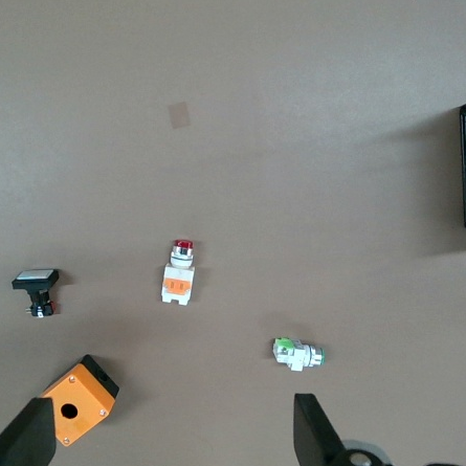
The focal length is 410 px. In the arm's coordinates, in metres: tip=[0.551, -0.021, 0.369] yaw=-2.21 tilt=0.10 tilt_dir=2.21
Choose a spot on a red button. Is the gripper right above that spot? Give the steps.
Red button: pixel (178, 275)
Where the gripper would land: (202, 246)
Error right in the picture ≈ -0.031 m
Error up in the picture ≈ -0.033 m
Picture right, in the arm's axes = (cos(yaw), sin(yaw)) = (cos(-2.21), sin(-2.21)) = (-0.597, -0.803)
Picture up, in the arm's axes = (-sin(yaw), cos(yaw)) = (0.803, -0.597)
Move = error right × picture right + error up × picture up = -0.031 × (-0.597, -0.803) + (-0.033) × (0.803, -0.597) = (-0.008, 0.045) m
New position = tip + move = (0.551, -0.021) + (-0.008, 0.045) = (0.543, 0.024) m
Distance to move = √((-0.008)² + 0.045²) = 0.046 m
Lined up (within 0.02 m)? 0.046 ≥ 0.02, so no
